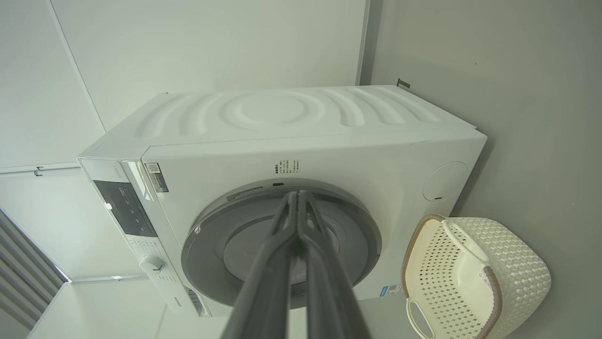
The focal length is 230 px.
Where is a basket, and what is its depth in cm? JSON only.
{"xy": [517, 272], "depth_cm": 37.6}
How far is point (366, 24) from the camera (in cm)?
91.1
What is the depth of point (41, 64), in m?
0.769
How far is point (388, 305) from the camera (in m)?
1.038
